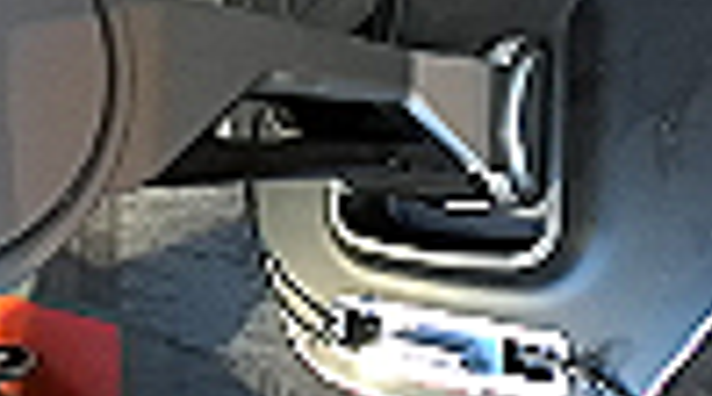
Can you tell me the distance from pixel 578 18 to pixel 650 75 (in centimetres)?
7.4

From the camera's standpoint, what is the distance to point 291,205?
63.5cm

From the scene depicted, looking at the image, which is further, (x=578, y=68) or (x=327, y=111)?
(x=578, y=68)

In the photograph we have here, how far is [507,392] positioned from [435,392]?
2.41 inches

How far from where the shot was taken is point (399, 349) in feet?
1.772

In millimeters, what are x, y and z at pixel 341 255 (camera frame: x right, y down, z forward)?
(-12, 54, 593)

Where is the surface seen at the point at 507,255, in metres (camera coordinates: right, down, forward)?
(0.115, 0.044, 0.473)

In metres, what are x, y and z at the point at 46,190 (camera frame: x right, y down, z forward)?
(-0.086, -0.002, 0.181)

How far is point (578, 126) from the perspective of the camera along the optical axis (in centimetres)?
46.8

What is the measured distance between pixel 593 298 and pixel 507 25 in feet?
0.800

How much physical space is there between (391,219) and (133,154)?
390mm

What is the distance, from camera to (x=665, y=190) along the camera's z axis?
43.0 cm

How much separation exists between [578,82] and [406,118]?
168 millimetres

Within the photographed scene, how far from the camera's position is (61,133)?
18.3 centimetres

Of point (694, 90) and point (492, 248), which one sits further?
point (492, 248)

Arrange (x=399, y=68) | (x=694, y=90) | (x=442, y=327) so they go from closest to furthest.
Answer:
1. (x=399, y=68)
2. (x=694, y=90)
3. (x=442, y=327)

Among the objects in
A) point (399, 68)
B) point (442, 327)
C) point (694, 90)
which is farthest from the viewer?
point (442, 327)

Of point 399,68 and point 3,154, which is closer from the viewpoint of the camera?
point 3,154

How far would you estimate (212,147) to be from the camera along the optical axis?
0.278 m

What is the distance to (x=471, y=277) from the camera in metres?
0.507

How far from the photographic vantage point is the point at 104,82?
190mm

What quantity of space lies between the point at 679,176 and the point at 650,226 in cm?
4.0

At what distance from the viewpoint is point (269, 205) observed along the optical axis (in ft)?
2.154
